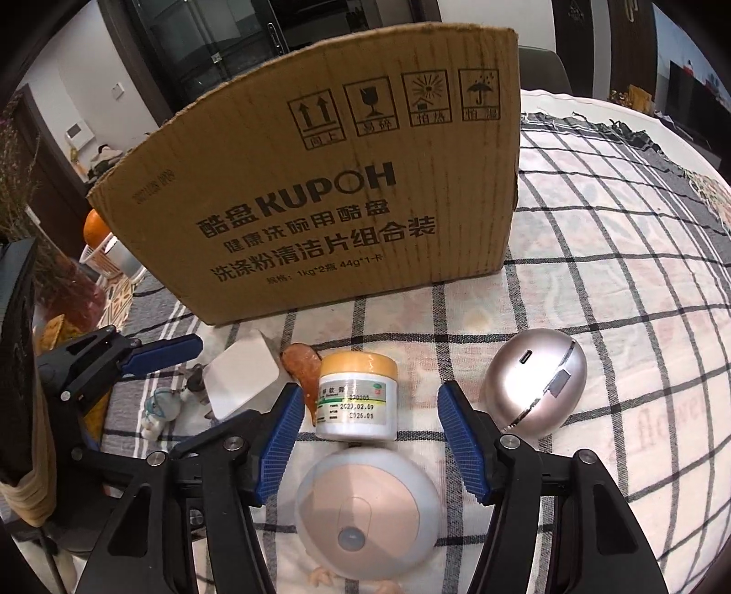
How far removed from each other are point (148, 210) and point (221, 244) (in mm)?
48

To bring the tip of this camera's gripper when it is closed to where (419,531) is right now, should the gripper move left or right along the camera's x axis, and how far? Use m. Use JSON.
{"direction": "right", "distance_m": 0.019}

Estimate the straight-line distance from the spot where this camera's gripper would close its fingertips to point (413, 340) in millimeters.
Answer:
49

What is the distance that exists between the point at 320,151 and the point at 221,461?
0.114 meters

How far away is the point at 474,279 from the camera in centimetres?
17.7

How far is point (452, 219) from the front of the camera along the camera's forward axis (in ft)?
0.432

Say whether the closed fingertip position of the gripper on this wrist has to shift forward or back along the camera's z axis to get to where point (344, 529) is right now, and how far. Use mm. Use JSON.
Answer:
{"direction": "back", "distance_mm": 37}

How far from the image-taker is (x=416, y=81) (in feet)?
0.240

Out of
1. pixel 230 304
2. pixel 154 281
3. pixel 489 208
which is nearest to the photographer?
pixel 489 208

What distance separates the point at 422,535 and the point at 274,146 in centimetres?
16.9

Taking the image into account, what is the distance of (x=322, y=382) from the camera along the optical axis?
0.418 feet

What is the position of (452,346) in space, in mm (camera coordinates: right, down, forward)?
(48, 18, 158)

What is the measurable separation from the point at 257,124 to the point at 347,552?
17.5 centimetres

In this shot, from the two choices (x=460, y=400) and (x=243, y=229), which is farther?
(x=243, y=229)

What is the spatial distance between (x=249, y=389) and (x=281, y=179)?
115mm

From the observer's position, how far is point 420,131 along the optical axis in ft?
0.300

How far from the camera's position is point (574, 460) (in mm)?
60

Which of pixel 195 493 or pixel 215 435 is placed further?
pixel 215 435

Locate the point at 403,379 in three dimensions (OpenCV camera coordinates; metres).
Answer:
(0.019, 0.036, 0.155)

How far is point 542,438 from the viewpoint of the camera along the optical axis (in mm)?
117

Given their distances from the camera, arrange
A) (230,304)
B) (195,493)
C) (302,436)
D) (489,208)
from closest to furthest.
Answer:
(195,493) → (489,208) → (302,436) → (230,304)

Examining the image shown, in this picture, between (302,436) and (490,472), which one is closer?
(490,472)

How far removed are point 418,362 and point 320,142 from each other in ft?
0.404

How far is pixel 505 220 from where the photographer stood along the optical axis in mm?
132

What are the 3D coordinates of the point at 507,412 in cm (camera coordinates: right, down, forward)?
(6.2, 4.4, 11.1)

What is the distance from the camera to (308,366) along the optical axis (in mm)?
162

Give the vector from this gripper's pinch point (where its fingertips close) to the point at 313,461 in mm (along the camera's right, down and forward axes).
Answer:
(-33, 46, 12)
